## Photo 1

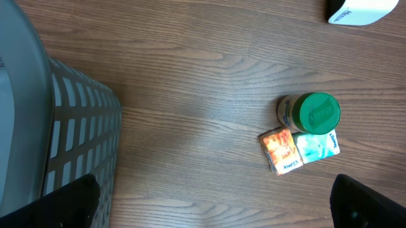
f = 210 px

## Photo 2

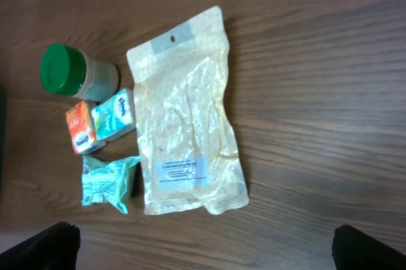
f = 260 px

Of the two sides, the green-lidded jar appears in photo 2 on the left.
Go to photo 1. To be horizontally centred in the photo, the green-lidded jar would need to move left.
